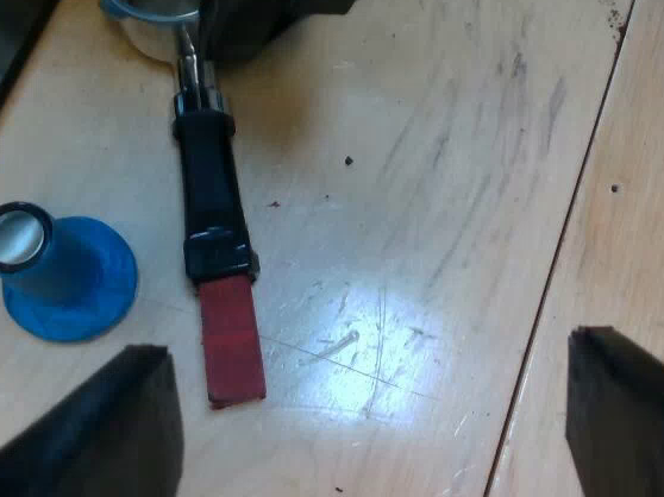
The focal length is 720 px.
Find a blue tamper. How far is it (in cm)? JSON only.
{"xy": [56, 271], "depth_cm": 24.5}
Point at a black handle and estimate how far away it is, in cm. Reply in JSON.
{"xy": [210, 194], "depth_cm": 28.7}
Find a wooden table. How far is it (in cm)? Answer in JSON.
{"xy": [467, 139], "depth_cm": 33.1}
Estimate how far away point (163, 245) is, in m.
0.306
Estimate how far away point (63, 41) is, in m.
0.327
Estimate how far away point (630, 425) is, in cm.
9.7
